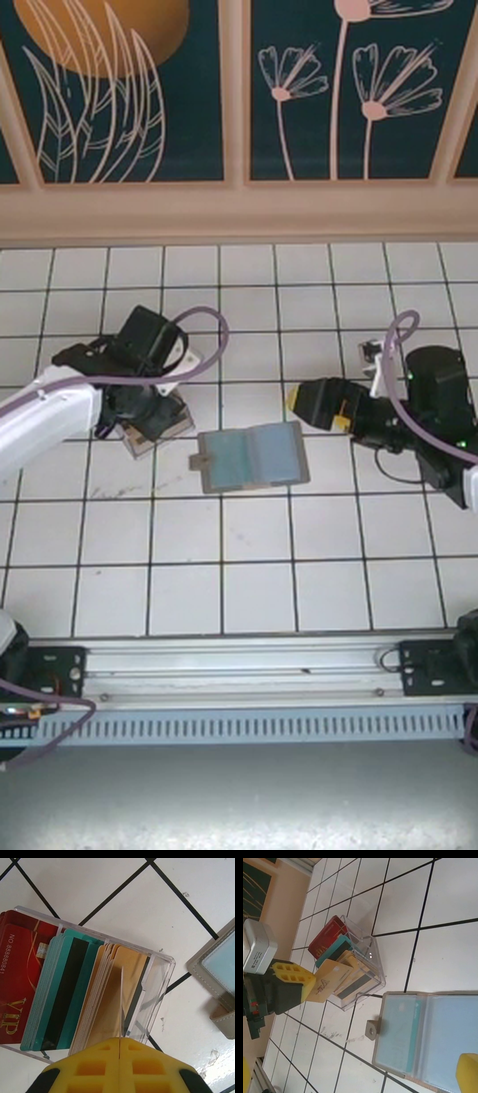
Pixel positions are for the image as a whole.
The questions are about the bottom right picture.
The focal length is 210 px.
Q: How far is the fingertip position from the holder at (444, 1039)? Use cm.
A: 15.9
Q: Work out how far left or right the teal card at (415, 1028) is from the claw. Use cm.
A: right 7.7
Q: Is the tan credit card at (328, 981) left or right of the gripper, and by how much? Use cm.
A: left 3.2
